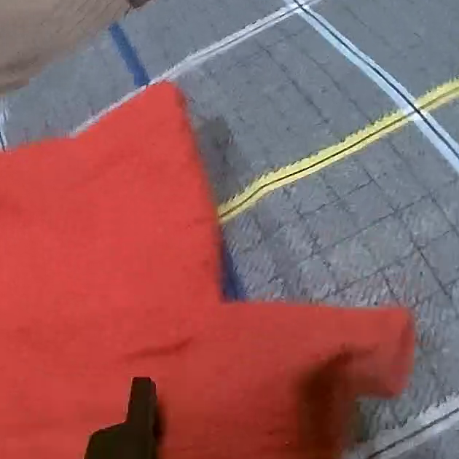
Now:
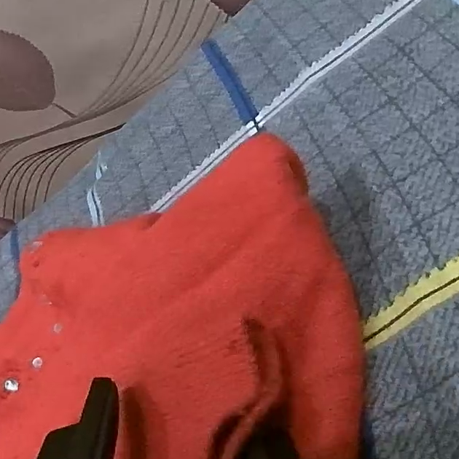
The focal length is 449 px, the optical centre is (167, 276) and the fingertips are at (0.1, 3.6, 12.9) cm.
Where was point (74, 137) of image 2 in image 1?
out of view
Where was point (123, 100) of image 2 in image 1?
[29, 64]
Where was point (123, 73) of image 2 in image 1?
[36, 41]
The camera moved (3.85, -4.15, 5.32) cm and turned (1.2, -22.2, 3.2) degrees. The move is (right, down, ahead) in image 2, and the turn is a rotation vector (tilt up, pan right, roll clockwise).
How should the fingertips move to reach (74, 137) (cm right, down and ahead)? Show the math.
Match in image 1: out of view, so can't triangulate
Depth by eye ≈ 29.1 cm
Right of the camera ≈ -6.4 cm
Down from the camera ≈ -9.5 cm
From the fingertips = (right, down, depth) − fingertips = (-6.4, -9.5, 29.1) − (0.1, 3.6, 12.9) = (-6.5, -13.1, 16.2) cm
Would the fingertips close on that exact spot? no
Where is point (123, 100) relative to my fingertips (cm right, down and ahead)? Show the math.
Match in image 1: (29, 64)
Lens distortion: too large to triangulate
Depth by eye ≈ 26.9 cm
Right of the camera ≈ -2.8 cm
Down from the camera ≈ -11.2 cm
From the fingertips = (right, down, depth) − fingertips = (-2.8, -11.2, 26.9) − (0.1, 3.6, 12.9) = (-2.9, -14.8, 14.0) cm
Would the fingertips close on that exact spot? no
